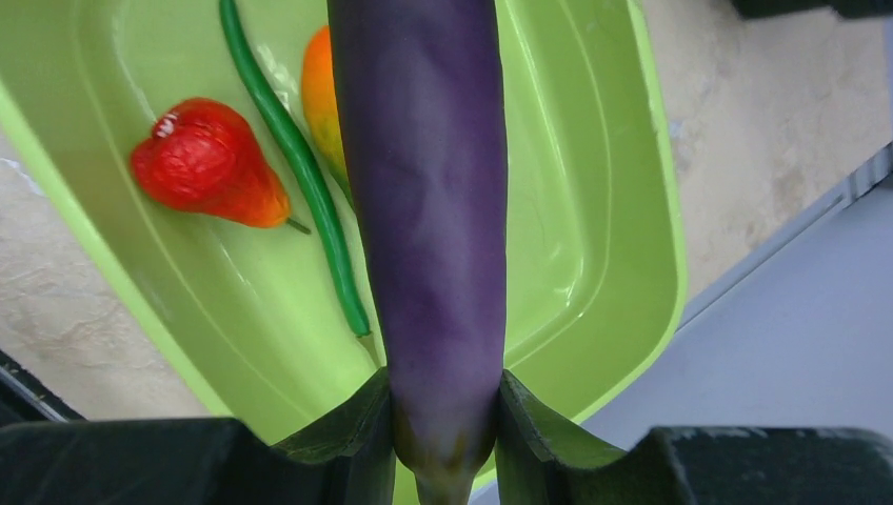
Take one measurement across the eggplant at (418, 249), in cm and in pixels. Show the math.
Physical size: about 3.2 cm
Endpoints: (366, 255), (504, 241)
Size in the image = sqrt((504 - 366)^2 + (255 - 241)^2) = 139 px
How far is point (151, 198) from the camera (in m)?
0.225
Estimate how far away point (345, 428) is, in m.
0.086
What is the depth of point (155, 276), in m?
0.206
